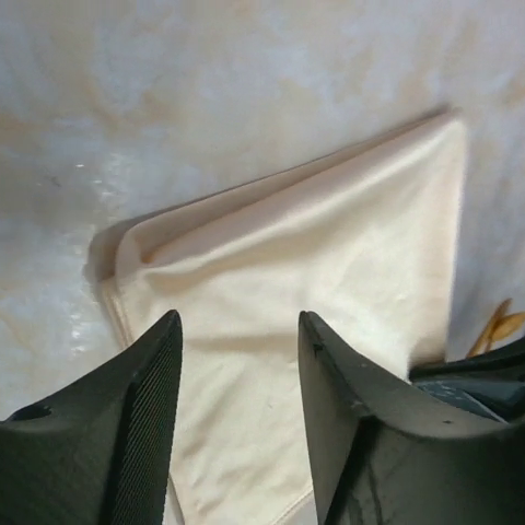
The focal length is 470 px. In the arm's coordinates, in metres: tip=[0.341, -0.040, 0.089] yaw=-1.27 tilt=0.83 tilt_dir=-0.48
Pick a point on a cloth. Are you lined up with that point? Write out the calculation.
Cloth: pixel (324, 240)
Where the gripper would land if lowered vertically: (142, 268)
Offset right in the picture ≈ 0.112 m
Offset up in the picture ≈ -0.007 m (measured in the arm's xy plane; from this camera angle, the point appears above the landing spot)
Picture right, in the arm's axes = (cos(yaw), sin(yaw)) = (cos(-1.27), sin(-1.27)) = (0.296, -0.955)
Picture up, in the arm's axes = (-sin(yaw), cos(yaw)) = (0.955, 0.296)
Move = offset right × picture right + offset up × picture up = 0.112 × (0.296, -0.955) + (-0.007) × (0.955, 0.296) = (0.026, -0.109) m
New position = tip + move = (0.341, -0.040) + (0.026, -0.109) = (0.367, -0.149) m
Distance to move = √(0.026² + (-0.109)²) = 0.112 m
Lined up (within 0.02 m)? 0.112 ≥ 0.02, so no
